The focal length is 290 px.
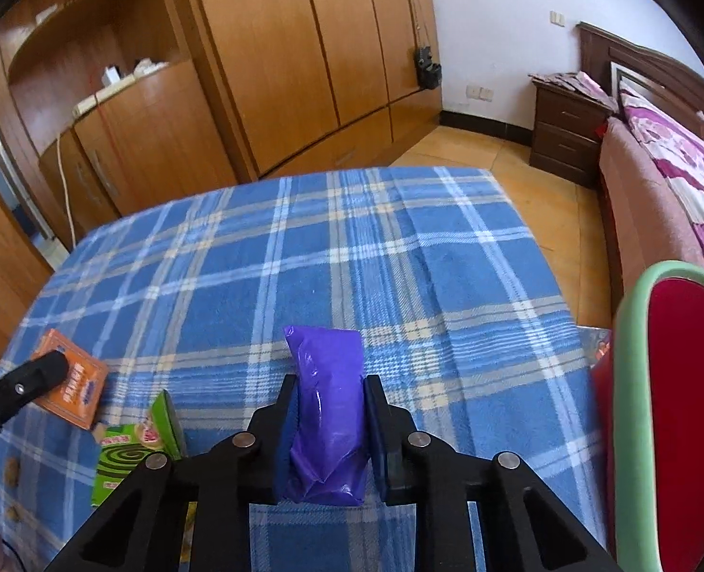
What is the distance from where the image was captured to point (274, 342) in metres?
0.156

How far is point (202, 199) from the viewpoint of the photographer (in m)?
0.290

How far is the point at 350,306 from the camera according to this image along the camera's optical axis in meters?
0.167

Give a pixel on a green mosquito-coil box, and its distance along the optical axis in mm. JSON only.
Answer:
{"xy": [136, 449], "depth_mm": 107}

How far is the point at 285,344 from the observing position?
155 mm

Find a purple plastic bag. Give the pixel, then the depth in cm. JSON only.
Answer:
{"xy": [329, 411], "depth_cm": 9.6}

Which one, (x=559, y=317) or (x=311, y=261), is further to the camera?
(x=311, y=261)

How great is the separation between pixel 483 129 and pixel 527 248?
196.5 cm

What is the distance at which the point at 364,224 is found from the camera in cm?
21.6

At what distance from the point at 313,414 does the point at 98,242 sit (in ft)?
1.313

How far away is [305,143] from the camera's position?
869 millimetres

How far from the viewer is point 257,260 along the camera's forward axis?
205mm

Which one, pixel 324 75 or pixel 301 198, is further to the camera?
pixel 324 75

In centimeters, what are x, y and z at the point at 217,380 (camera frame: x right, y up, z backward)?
(-7.3, -5.1, -14.3)

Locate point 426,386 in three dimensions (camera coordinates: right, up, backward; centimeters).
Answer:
(3.5, -4.6, -12.9)

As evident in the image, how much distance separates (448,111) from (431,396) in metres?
2.118

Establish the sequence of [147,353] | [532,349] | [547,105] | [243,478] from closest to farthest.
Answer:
[243,478]
[532,349]
[147,353]
[547,105]

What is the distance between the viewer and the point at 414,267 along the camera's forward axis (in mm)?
181

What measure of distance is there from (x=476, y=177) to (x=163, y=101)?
710 millimetres
